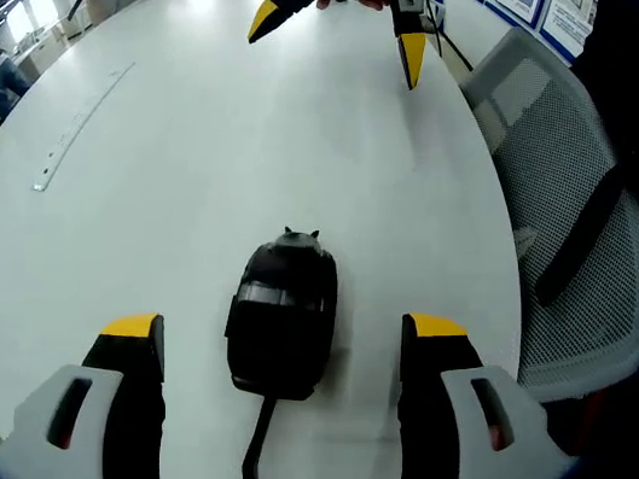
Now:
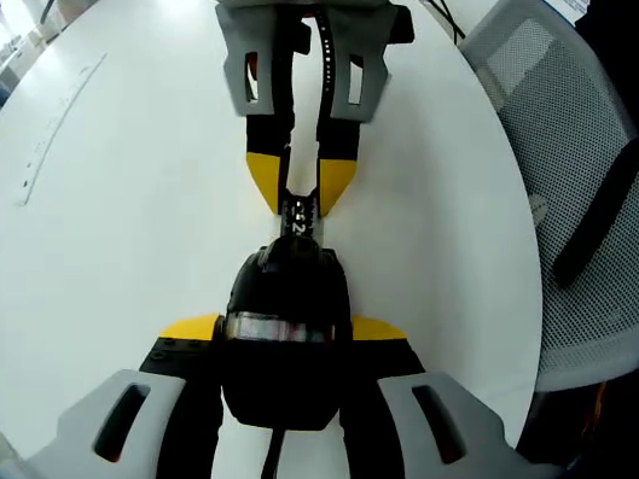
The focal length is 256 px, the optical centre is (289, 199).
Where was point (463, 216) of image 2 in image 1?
[448, 234]
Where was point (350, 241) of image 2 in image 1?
[346, 247]
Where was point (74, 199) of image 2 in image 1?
[96, 188]
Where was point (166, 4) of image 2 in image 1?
[194, 18]
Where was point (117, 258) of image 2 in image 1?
[135, 245]
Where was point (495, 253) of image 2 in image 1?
[478, 270]
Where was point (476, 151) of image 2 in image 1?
[466, 178]
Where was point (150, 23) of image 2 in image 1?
[178, 35]
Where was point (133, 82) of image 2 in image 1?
[161, 89]
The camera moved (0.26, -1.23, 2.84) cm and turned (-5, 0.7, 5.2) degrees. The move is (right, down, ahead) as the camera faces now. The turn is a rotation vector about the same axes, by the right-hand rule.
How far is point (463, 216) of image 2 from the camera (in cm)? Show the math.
In image 1: (448, 234)
Lens distortion: too large to triangulate
Depth ≈ 17.0 cm
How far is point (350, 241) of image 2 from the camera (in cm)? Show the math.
In image 1: (346, 247)
Lens distortion: small
Without the rotation = (346, 247) rotated by (5, -0.7, -5.2) degrees = (345, 219)
Disparity in y = 219 - 241 = -22 px
Pixels from centre = 219 - 199 = 20 px
Depth = (focal length · move down - pixels from centre · move ahead) / disparity = (256 · (-1.23) - 20 · 2.84) / (-22) = (-314.88 - 56.8) / (-22) = -371.68 / (-22) = 16.9 cm
